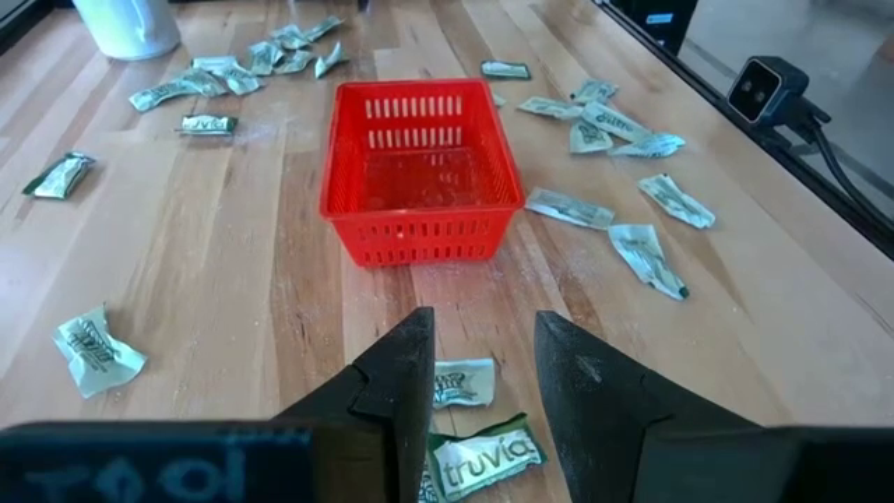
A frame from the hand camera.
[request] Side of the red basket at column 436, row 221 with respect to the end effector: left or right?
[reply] left
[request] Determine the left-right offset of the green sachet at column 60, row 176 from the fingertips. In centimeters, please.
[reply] left by 31.3 cm
